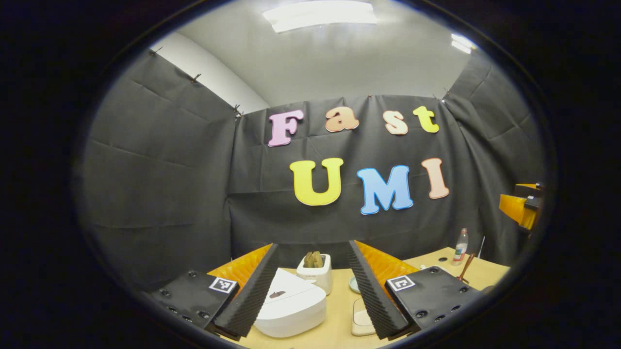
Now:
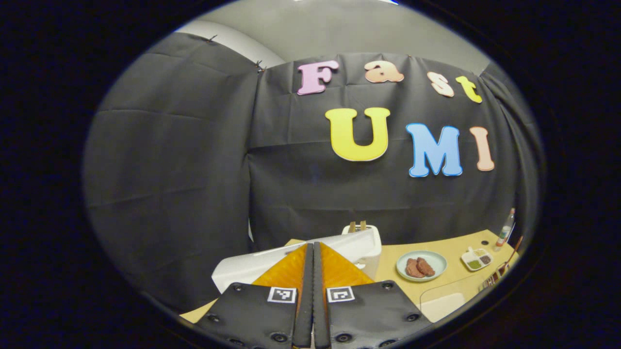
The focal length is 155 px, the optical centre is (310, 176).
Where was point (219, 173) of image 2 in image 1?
[204, 213]
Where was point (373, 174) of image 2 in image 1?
[330, 214]
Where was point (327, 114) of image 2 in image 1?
[291, 166]
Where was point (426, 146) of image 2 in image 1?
[375, 187]
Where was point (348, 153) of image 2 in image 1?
[308, 199]
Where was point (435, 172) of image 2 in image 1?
[386, 208]
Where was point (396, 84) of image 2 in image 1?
[351, 131]
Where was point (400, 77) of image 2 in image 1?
[356, 124]
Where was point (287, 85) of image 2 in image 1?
[260, 135]
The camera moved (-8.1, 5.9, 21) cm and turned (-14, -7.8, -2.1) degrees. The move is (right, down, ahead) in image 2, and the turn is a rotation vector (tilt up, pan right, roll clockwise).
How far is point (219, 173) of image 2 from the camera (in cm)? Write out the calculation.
Same point in image 1: (204, 213)
Lens distortion: too large to triangulate
Depth by eye ≈ 81.0 cm
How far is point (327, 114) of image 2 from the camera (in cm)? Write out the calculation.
Same point in image 1: (291, 166)
Lens distortion: too large to triangulate
Depth by eye ≈ 84.6 cm
